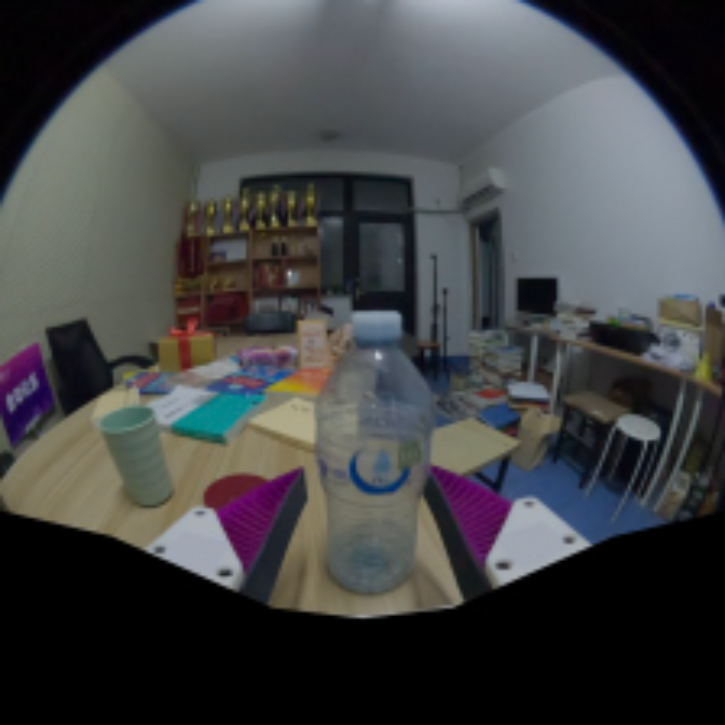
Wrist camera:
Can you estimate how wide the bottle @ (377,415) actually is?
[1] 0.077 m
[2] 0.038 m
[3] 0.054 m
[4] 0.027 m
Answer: 3
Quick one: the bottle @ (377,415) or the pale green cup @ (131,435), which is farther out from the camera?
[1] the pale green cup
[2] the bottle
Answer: 1
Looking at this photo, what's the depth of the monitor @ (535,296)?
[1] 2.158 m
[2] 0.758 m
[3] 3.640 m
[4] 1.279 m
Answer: 1
